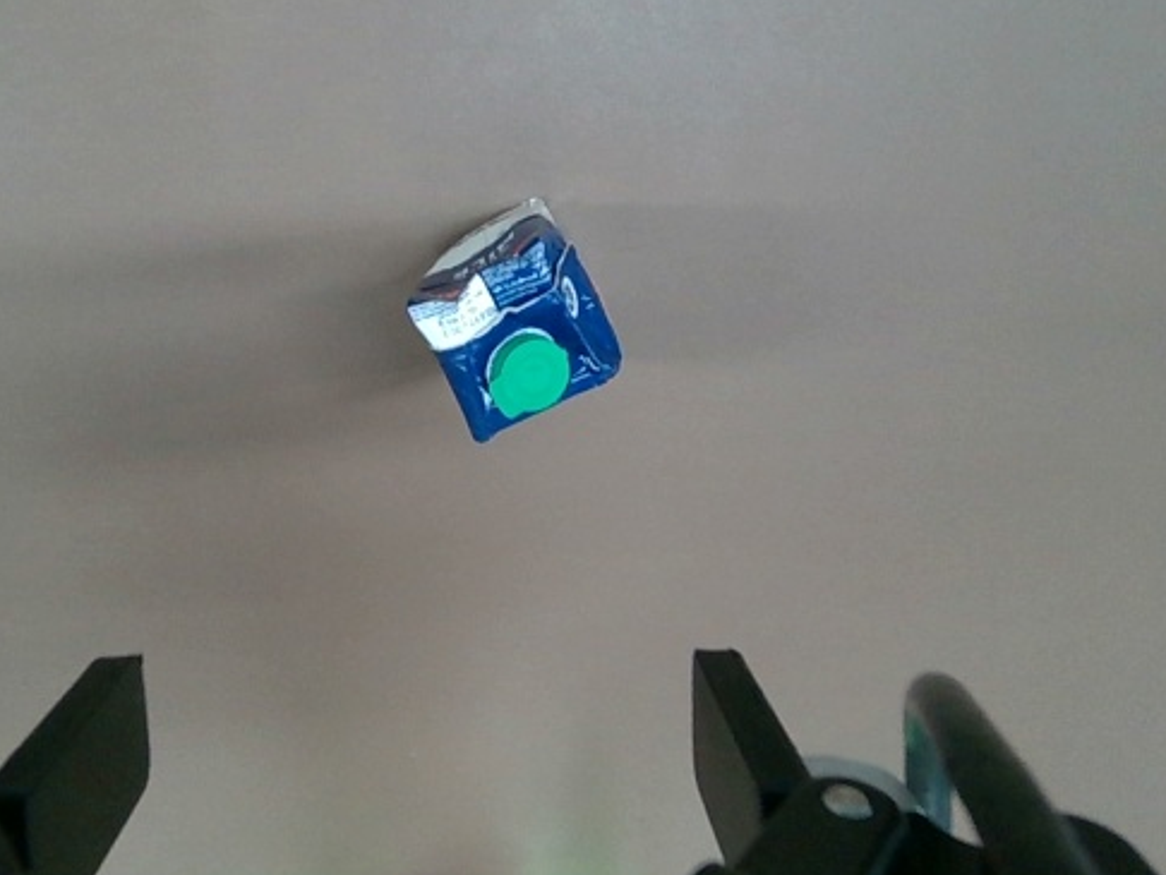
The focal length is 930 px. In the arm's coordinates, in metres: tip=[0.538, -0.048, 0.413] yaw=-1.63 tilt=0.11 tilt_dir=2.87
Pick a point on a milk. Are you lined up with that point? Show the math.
Milk: pixel (521, 353)
Where the gripper would land: (460, 363)
Gap right in the image ~ 0.025 m
Gap up in the image ~ 0.004 m
Image right, in the arm's axes = (cos(yaw), sin(yaw)) = (cos(-1.63), sin(-1.63)) = (-0.059, -0.998)
Image up, in the arm's axes = (-sin(yaw), cos(yaw)) = (0.998, -0.059)
Move = gap right * image right + gap up * image up = 0.025 * (-0.059, -0.998) + 0.004 * (0.998, -0.059) = (0.003, -0.025) m
New position = tip + move = (0.538, -0.048) + (0.003, -0.025) = (0.541, -0.073) m
Length of the move = sqrt(0.003**2 + (-0.025)**2) = 0.025 m
Lined up (within 0.02 m)? 0.025 >= 0.02, so no
